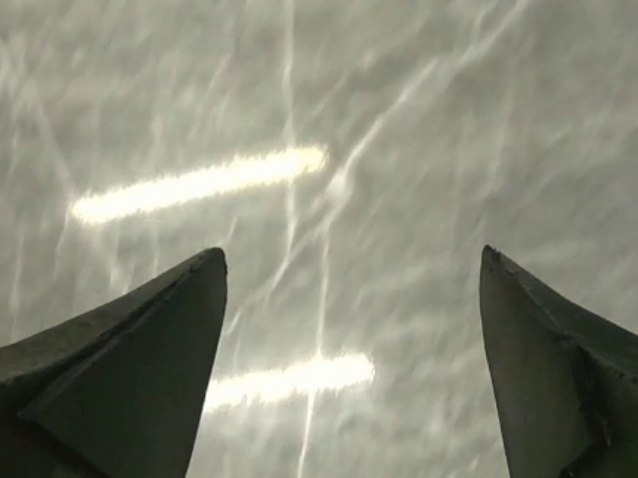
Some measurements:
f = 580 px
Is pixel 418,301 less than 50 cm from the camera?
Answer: Yes
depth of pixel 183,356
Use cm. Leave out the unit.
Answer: 12.1
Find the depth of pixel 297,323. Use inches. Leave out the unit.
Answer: 12.7
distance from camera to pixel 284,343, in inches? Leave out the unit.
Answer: 12.9
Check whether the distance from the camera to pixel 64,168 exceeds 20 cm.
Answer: Yes
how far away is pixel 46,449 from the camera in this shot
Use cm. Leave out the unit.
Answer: 7.4
